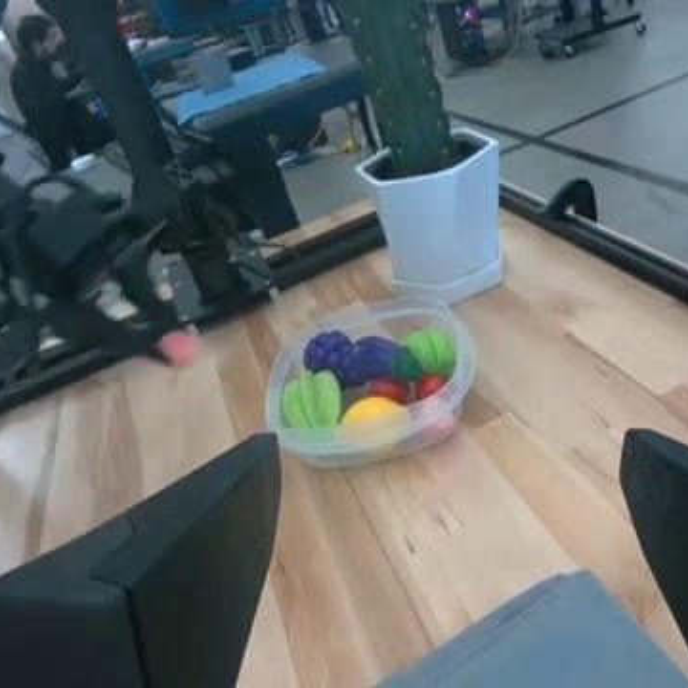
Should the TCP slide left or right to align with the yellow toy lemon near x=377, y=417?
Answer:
left
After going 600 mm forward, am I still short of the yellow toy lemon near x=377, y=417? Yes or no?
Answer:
no
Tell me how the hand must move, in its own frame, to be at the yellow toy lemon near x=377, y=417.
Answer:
left: 24 mm / down: 155 mm / forward: 315 mm
